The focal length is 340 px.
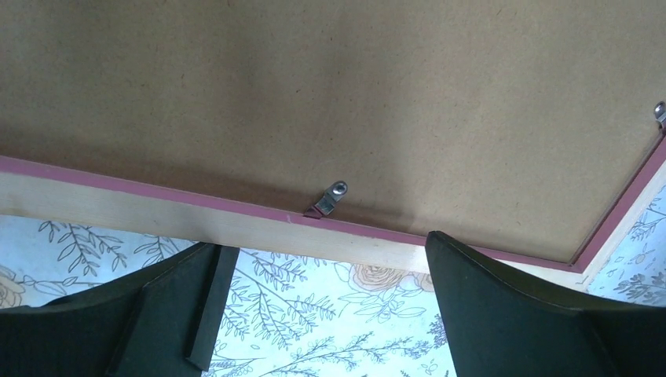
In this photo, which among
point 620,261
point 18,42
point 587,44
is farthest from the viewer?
point 620,261

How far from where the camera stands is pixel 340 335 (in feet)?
0.660

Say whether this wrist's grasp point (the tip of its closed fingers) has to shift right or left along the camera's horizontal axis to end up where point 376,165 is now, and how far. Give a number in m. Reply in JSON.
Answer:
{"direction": "right", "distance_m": 0.021}

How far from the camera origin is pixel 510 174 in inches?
7.03

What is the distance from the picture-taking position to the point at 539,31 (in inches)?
5.68

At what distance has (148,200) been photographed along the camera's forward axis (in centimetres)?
12.3

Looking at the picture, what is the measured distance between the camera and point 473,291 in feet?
0.322

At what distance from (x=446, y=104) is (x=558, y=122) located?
69 millimetres

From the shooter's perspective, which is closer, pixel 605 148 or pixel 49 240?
pixel 49 240

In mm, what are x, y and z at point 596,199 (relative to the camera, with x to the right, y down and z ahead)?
(163, 5, 208)

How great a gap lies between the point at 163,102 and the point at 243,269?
0.268 feet

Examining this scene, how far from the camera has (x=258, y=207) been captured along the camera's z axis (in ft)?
0.474

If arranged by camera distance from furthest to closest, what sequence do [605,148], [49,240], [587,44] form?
[605,148] > [587,44] > [49,240]

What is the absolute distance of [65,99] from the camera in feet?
0.362

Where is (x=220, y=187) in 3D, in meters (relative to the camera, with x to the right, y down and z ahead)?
(-0.046, -0.002, 0.137)

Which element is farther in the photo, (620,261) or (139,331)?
(620,261)

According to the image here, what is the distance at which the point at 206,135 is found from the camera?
127 mm

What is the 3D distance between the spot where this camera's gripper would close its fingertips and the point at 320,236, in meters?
0.005

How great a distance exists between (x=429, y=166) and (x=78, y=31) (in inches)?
5.63

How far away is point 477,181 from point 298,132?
9.8 cm

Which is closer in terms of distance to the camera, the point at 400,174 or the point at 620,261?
the point at 400,174

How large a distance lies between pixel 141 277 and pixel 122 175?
55 millimetres

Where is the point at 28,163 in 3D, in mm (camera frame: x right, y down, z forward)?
(-104, -10, 114)

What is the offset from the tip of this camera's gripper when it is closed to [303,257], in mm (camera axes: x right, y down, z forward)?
(-13, 14, 19)

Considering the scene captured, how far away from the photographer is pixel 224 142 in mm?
130

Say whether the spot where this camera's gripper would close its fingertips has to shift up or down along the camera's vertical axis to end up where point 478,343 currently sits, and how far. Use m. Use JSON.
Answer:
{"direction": "down", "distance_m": 0.024}
